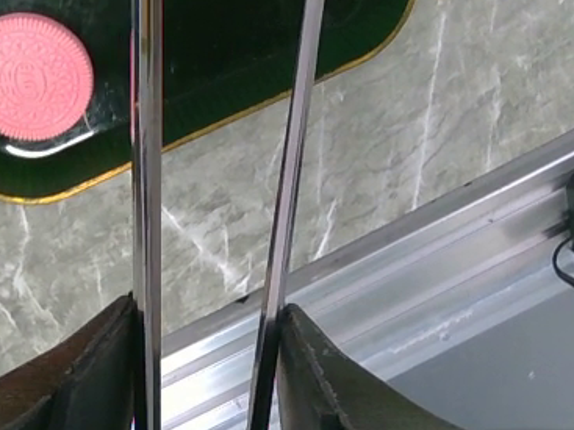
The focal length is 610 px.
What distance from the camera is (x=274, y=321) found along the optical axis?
125 millimetres

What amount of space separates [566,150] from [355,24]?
0.472 feet

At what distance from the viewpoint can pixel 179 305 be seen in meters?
0.290

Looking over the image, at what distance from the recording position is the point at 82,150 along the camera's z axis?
23.3 cm

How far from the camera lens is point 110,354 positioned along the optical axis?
107 millimetres

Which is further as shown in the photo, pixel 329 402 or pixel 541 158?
pixel 541 158

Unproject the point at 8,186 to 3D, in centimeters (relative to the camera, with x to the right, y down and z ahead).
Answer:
(-10.2, -1.0, 21.7)

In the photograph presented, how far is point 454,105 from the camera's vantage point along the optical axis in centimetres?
28.7

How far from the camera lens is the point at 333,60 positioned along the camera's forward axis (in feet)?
0.777

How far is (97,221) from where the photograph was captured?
0.256 metres

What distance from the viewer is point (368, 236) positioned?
1.006 ft

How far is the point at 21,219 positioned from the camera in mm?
245

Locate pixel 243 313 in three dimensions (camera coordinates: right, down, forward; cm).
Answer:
(-2.2, 4.9, 30.5)

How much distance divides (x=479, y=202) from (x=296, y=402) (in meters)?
0.242

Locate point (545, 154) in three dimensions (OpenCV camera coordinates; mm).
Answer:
(128, -30, 318)

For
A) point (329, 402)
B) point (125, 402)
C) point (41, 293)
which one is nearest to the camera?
point (329, 402)

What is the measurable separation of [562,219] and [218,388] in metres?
0.206

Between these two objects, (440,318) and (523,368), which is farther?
(523,368)

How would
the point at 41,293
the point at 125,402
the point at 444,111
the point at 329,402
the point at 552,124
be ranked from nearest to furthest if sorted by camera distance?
the point at 329,402
the point at 125,402
the point at 41,293
the point at 444,111
the point at 552,124

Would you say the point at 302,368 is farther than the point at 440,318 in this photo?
No

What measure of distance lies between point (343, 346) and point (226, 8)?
0.621ft

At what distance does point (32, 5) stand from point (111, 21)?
1.08 inches

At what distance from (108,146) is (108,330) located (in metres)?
0.131
